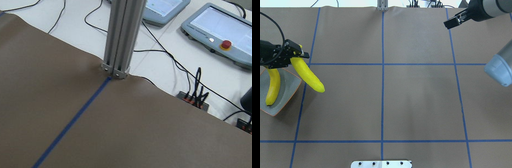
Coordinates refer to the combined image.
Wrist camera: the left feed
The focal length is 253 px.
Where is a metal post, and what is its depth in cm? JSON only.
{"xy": [123, 28], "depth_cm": 52.0}
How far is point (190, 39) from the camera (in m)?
0.872
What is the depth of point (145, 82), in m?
0.619
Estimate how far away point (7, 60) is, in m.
0.628
